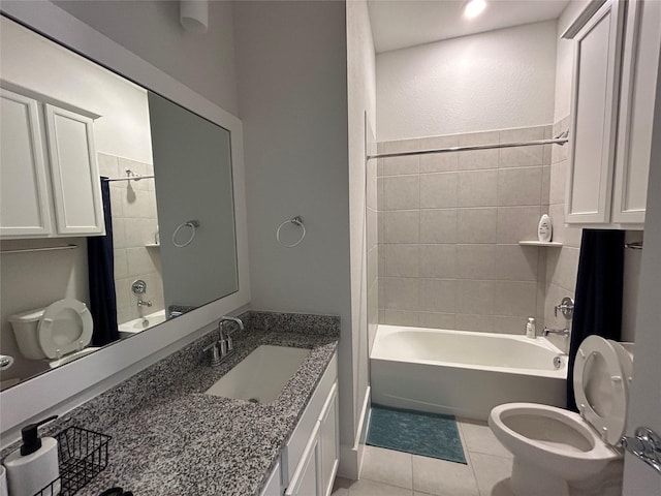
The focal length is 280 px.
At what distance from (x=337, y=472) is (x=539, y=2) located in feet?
11.3

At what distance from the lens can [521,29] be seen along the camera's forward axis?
226 cm

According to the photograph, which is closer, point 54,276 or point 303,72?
point 54,276

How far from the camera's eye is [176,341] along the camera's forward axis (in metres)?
1.14

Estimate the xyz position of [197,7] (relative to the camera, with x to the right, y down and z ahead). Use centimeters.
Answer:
(-53, -96, 112)

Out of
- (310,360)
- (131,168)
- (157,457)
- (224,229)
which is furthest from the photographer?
(224,229)

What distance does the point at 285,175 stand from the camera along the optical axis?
152 centimetres

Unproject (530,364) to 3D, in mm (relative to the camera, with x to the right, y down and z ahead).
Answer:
(1635, 950, 2285)

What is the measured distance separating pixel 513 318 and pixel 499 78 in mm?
2055

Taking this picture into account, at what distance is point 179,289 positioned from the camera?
121cm

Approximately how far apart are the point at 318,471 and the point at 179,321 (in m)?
0.84

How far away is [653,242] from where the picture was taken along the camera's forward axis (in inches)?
24.4

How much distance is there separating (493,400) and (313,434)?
158cm

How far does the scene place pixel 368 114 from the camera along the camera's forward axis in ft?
7.09

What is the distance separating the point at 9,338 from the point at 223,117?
1178 millimetres

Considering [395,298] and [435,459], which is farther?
[395,298]

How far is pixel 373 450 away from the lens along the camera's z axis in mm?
1789

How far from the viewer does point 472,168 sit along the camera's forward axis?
2445 mm

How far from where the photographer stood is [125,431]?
0.83m

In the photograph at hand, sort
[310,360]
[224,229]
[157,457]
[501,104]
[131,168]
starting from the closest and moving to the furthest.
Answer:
[157,457], [131,168], [310,360], [224,229], [501,104]

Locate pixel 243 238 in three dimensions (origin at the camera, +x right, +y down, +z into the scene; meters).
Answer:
(-0.50, -0.06, 1.58)

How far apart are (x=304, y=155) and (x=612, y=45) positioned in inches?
55.1

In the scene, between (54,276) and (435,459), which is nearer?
(54,276)
